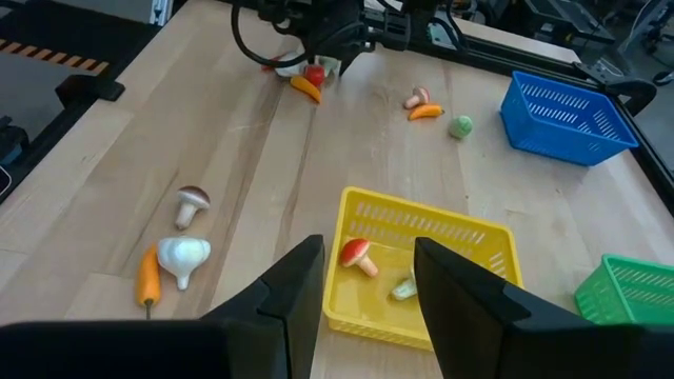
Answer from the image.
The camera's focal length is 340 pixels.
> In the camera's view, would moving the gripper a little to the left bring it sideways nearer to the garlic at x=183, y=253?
Yes.
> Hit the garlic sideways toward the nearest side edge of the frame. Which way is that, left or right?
Left.
